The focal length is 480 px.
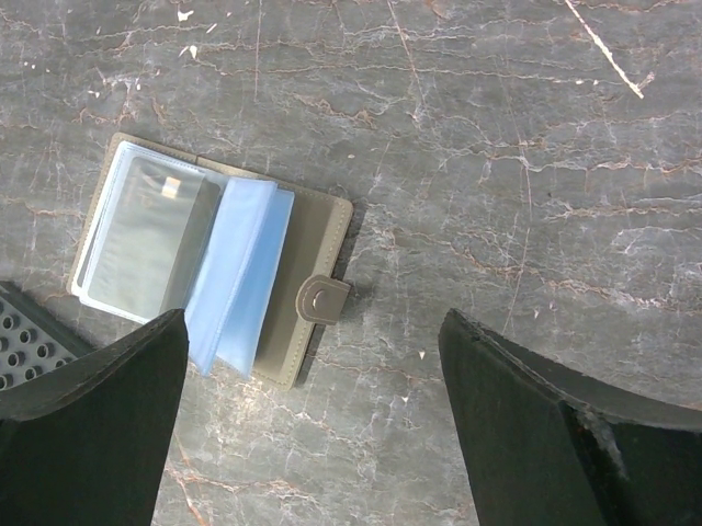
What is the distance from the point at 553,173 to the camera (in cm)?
23.3

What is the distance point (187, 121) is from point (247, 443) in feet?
0.624

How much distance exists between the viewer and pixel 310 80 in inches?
10.36

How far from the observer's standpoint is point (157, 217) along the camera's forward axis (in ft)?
0.843

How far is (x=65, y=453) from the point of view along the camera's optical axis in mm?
73

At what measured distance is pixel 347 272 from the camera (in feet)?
0.821

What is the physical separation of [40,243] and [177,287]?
0.119 m

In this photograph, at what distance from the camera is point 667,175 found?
22.2cm

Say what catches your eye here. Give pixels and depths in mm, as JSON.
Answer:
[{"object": "desk", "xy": [568, 164], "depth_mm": 231}, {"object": "card holder", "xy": [217, 258], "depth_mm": 243}]

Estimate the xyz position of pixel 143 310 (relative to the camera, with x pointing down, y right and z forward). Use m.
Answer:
(0.027, -0.116, 0.257)

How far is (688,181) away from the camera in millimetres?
221

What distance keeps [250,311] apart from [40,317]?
15.7 cm

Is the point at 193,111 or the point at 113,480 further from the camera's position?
the point at 193,111

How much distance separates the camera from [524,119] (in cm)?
23.7

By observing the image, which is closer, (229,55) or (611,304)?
(611,304)

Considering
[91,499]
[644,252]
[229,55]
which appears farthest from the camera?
[229,55]

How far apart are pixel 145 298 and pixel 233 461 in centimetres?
10.3

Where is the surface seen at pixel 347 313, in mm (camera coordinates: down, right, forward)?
(27, -2, 248)
